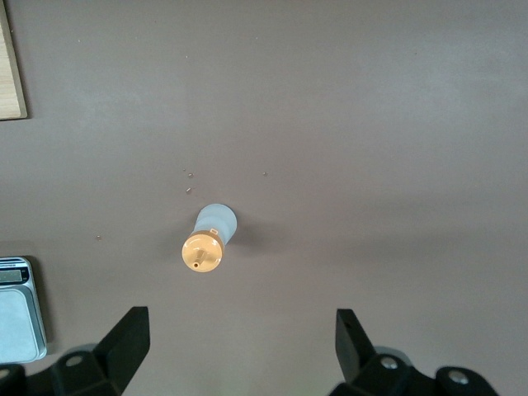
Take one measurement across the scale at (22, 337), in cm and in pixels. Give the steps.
True span: about 19.6 cm
Opposite edges: (23, 257), (23, 362)
Apparent span = 362 - 257 = 105 px
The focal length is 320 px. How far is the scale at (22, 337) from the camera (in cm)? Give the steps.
Distance from the camera = focal length * true span / apparent span = 320 * 19.6 / 105 = 59.7 cm
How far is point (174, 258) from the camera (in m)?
0.587
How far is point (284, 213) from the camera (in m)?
0.572
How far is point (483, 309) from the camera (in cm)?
61.1
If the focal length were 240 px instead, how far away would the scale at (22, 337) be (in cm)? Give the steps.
Distance from the camera = focal length * true span / apparent span = 240 * 19.6 / 105 = 44.8 cm
